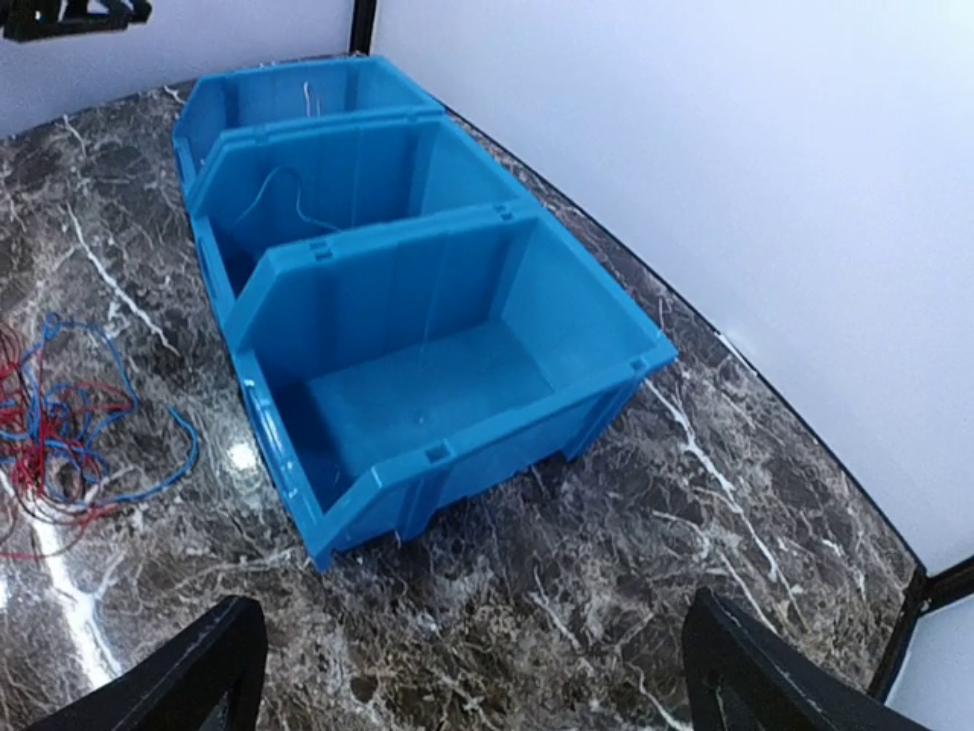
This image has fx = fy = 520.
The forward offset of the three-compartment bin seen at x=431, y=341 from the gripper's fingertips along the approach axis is 32 cm.
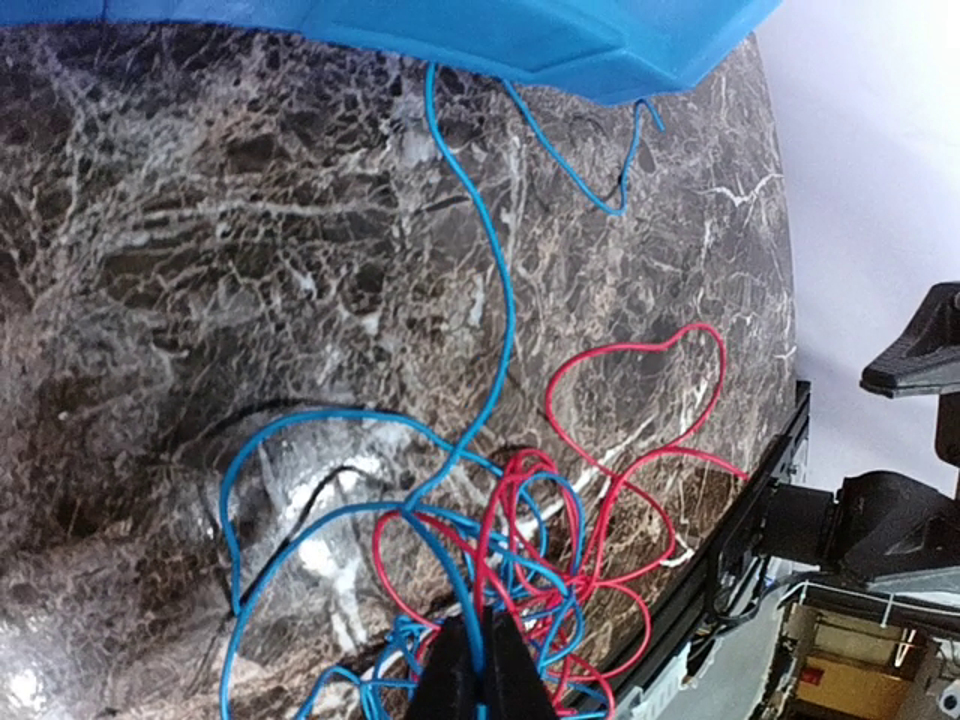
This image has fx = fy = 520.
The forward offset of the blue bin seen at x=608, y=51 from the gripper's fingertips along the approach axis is 7 cm.
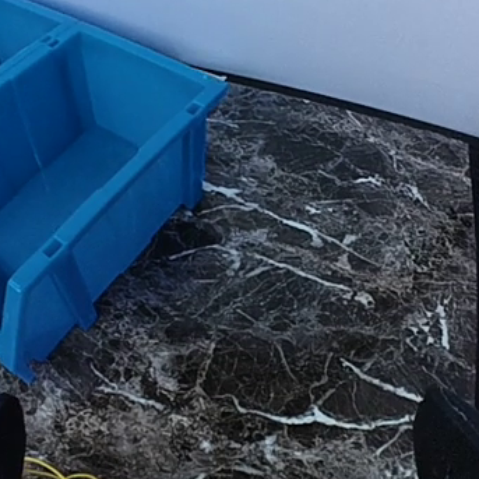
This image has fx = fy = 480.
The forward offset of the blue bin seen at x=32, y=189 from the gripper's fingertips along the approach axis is 30 cm.
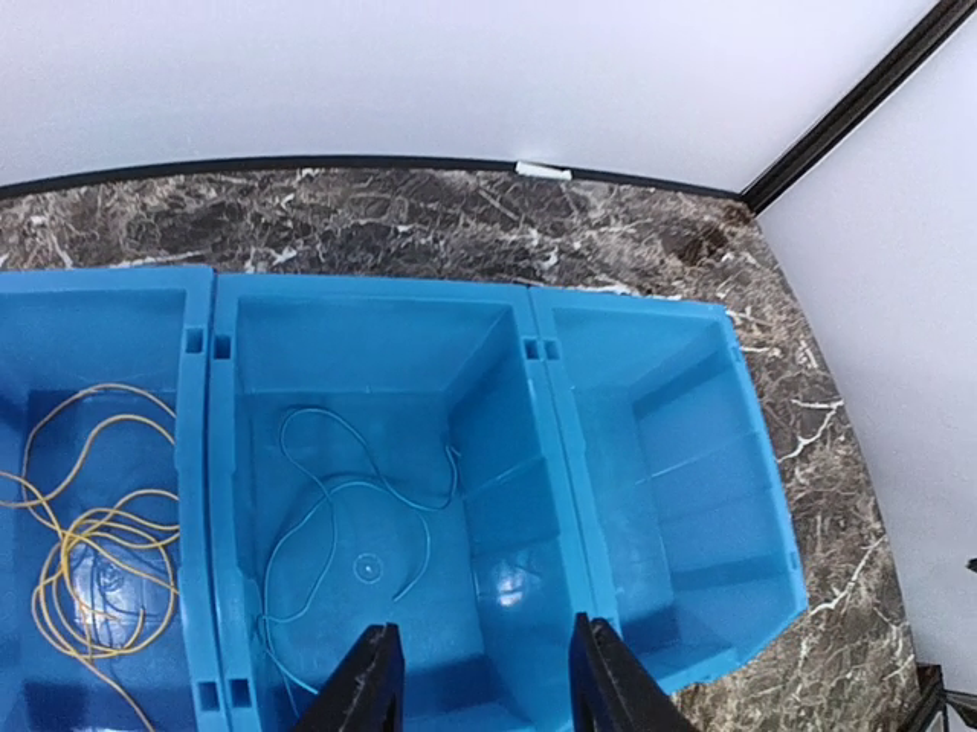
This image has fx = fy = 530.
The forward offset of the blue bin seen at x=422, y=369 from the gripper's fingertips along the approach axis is 22 cm.
